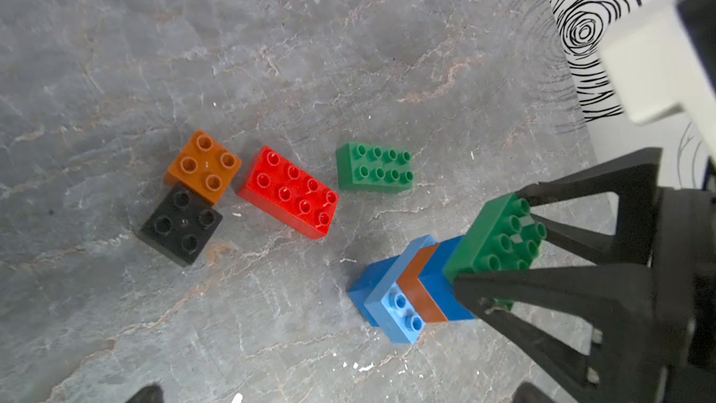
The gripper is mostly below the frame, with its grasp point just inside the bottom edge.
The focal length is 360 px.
### Looking at this frame, how far are the fingertips from the red brick located at (x=290, y=192)?
15.1 cm.

